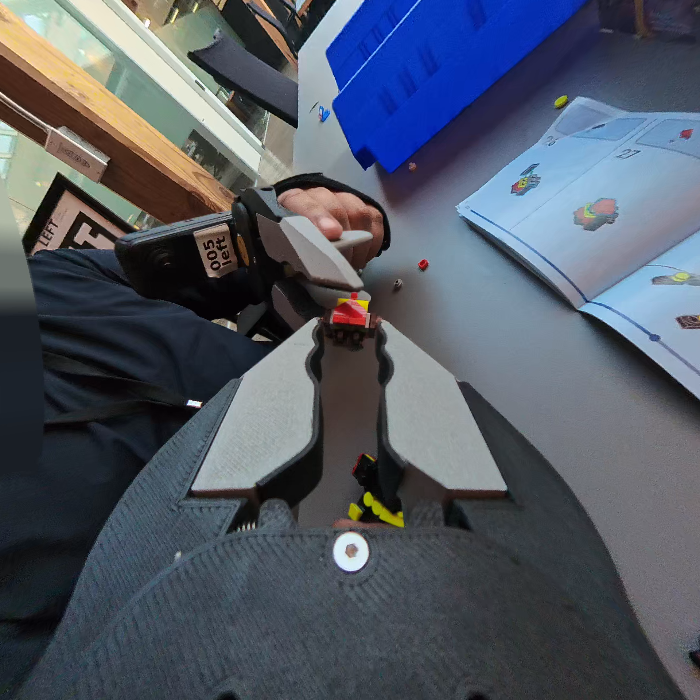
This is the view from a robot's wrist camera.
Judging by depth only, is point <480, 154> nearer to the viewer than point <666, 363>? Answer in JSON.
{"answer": false}
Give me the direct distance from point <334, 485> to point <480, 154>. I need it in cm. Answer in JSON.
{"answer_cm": 31.8}
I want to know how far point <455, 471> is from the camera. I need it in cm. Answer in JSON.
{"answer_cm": 6.8}
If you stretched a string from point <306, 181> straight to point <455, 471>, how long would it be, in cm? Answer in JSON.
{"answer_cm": 23.5}
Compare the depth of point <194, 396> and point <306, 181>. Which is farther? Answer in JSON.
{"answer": "point <194, 396>"}
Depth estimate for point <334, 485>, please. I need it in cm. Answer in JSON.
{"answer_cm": 22.9}
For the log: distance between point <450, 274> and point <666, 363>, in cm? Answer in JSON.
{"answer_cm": 14.1}
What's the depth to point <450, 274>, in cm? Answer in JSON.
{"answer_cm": 23.8}
